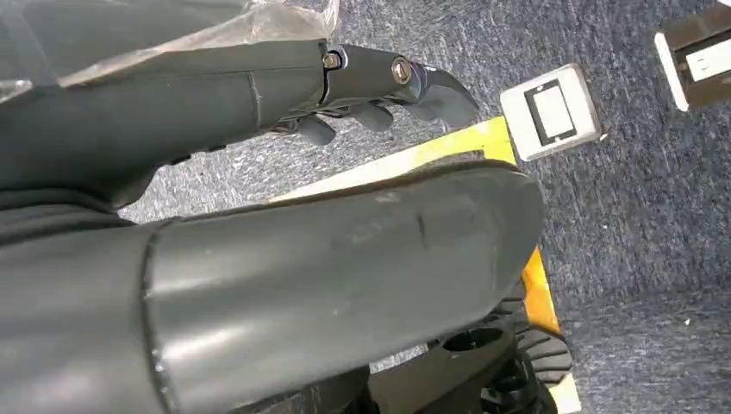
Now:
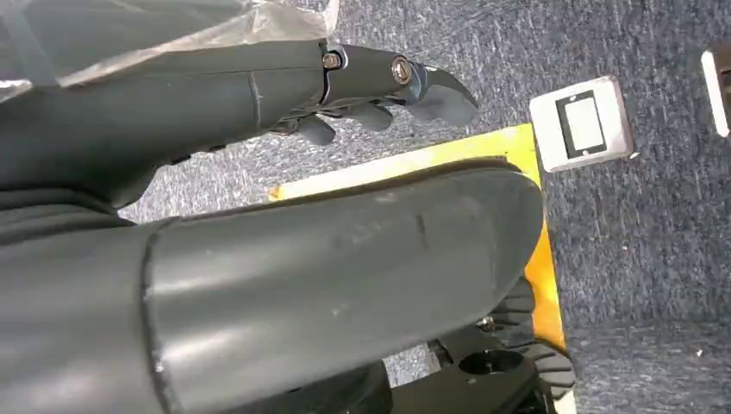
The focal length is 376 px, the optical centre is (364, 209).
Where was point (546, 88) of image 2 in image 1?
[513, 81]
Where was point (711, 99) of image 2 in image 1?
[668, 77]
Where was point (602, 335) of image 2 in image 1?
[594, 314]
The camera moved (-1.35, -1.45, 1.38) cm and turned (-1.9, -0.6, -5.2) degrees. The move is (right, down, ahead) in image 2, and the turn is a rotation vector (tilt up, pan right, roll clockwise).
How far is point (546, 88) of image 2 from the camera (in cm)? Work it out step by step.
In image 1: (513, 81)
Lens distortion: small
Corrected for the turn = (513, 81) rotated by (1.9, 0.6, 5.2) degrees = (531, 81)
Disparity in x = 531 - 546 = -15 px
Pixels from centre = 531 - 364 = 167 px
Depth = (focal length * move right - pixels from centre * move ahead) / disparity = (376 * (-1.35) - 167 * 1.38) / (-15) = (-507.6 - 230.46) / (-15) = -738.06 / (-15) = 49.2 cm
